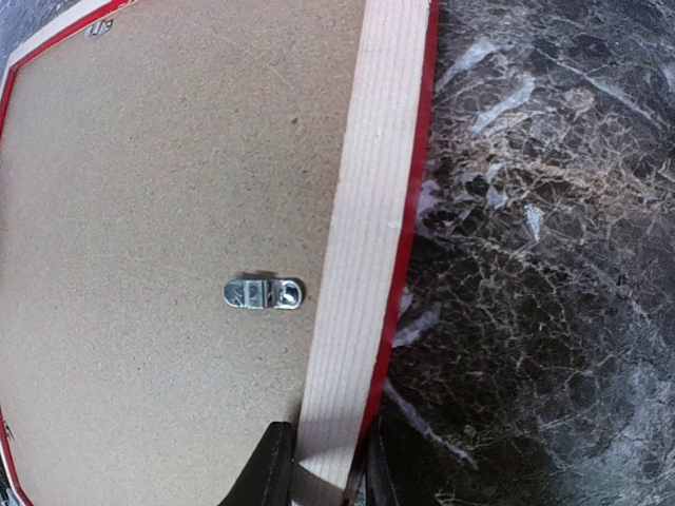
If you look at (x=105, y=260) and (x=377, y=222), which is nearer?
(x=377, y=222)

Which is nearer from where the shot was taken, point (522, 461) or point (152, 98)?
point (522, 461)

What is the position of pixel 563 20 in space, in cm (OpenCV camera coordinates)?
(6.8, -6.7, 7.4)

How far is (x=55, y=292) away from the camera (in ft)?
0.477

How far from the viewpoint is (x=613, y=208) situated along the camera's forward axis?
7.2 centimetres

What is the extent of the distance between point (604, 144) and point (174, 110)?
0.135 meters

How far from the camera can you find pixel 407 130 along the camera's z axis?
0.078m

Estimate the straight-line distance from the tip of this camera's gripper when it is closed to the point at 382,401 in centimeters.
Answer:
1.8

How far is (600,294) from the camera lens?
74 mm

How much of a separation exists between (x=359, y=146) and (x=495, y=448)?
0.293ft

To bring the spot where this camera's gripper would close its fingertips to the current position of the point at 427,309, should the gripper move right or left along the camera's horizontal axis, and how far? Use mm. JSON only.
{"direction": "right", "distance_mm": 26}

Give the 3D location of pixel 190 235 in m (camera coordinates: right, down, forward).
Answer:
(-0.044, -0.006, 0.110)

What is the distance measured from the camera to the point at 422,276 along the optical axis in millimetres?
93

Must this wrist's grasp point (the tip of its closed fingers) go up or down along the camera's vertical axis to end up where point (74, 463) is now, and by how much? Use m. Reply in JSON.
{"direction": "down", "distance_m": 0.073}

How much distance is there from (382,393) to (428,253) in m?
0.041

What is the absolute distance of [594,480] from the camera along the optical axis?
2.81 inches

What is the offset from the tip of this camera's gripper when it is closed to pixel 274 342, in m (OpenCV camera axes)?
(-0.015, -0.027, 0.005)

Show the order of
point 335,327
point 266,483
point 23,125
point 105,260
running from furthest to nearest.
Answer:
1. point 23,125
2. point 105,260
3. point 335,327
4. point 266,483

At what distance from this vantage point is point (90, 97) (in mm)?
135

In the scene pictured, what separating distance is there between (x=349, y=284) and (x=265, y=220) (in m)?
0.033

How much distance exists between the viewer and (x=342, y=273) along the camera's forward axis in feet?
0.272

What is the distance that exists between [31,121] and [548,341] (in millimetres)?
280

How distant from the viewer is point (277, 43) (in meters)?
0.100

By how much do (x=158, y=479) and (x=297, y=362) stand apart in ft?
0.316

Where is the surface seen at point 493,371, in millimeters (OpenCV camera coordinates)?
(44, 31, 85)

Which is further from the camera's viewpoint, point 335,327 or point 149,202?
point 149,202

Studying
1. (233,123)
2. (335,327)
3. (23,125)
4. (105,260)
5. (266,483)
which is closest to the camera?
(266,483)
